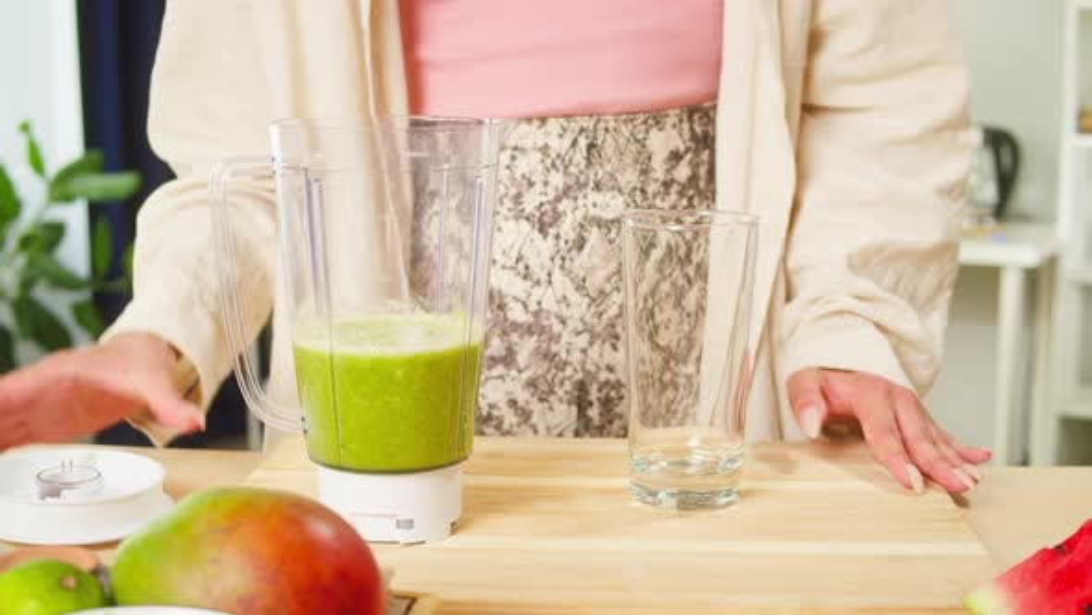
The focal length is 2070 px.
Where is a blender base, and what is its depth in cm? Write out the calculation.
Pixel: (395, 502)
Edges: (319, 497), (461, 508)
Size in pixels = sqrt((461 - 319)^2 + (508 - 497)^2) = 142 px
Actual size ≈ 7.5 cm
Distance from the camera = focal length * actual size / size in pixels = 2070 * 7.5 / 142 = 109.3 cm
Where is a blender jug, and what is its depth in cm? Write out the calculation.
Pixel: (374, 306)
Edges: (367, 125), (389, 539)
Size in pixels = sqrt((389 - 367)^2 + (539 - 125)^2) = 415 px
Actual size ≈ 21.8 cm
Distance from the camera = focal length * actual size / size in pixels = 2070 * 21.8 / 415 = 108.7 cm
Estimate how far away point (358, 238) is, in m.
1.091
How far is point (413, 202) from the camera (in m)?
1.077
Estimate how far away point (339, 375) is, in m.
1.078
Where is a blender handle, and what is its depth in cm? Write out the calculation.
Pixel: (232, 289)
Edges: (223, 160), (265, 423)
Size in pixels = sqrt((265 - 223)^2 + (423 - 160)^2) = 266 px
Actual size ≈ 14.8 cm
Distance from the camera = focal length * actual size / size in pixels = 2070 * 14.8 / 266 = 115.2 cm
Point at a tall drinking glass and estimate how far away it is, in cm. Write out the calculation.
Pixel: (689, 354)
Edges: (685, 506), (689, 213)
Size in pixels = sqrt((689 - 685)^2 + (506 - 213)^2) = 293 px
Actual size ≈ 16.0 cm
Distance from the camera = focal length * actual size / size in pixels = 2070 * 16.0 / 293 = 113.0 cm
